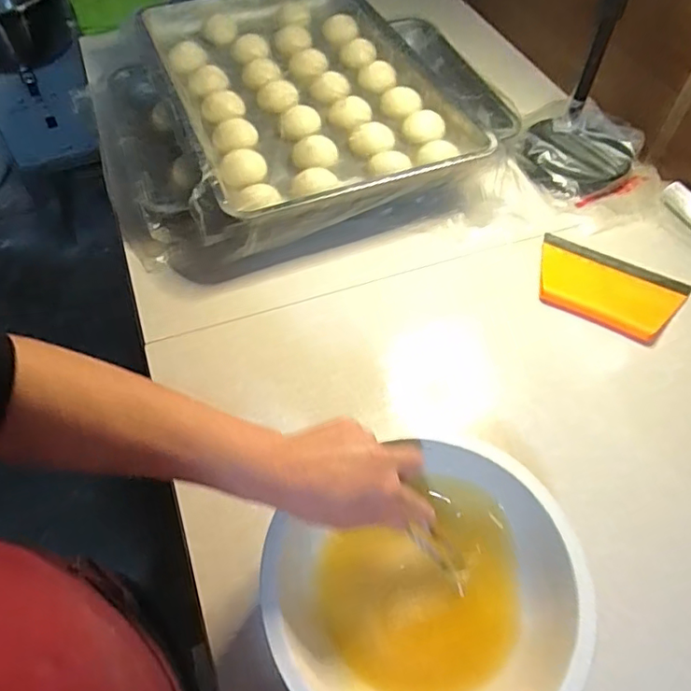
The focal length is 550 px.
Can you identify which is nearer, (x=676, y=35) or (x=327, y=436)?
(x=327, y=436)

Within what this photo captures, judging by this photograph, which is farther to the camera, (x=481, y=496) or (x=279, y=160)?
(x=279, y=160)

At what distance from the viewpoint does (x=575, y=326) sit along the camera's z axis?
71.2 cm

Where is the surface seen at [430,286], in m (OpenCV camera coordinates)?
(0.113, -0.079, 0.746)

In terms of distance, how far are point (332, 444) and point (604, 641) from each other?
1.024ft

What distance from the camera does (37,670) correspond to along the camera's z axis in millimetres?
226

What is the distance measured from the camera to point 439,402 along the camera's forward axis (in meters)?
0.64

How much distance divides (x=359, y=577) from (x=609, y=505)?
10.68 inches

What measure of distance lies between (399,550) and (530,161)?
64.4 cm

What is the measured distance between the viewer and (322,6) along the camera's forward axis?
3.502ft

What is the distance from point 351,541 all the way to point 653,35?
35.24 inches

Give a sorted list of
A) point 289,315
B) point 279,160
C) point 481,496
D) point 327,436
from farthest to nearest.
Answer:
point 279,160, point 289,315, point 481,496, point 327,436

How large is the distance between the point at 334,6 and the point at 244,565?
39.93 inches

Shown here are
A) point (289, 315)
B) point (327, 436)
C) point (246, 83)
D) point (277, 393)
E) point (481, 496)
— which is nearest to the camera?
point (327, 436)

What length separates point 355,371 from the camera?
0.67 metres

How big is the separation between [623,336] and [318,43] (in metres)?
0.76

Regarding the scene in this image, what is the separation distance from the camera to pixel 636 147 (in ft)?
2.94

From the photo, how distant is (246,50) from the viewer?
975 mm

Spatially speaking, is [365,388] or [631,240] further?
[631,240]

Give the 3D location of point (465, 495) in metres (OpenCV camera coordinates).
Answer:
(0.112, 0.141, 0.521)

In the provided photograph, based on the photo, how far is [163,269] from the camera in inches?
29.27

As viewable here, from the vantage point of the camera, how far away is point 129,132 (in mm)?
835

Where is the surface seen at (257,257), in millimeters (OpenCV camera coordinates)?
(-120, -119, 745)
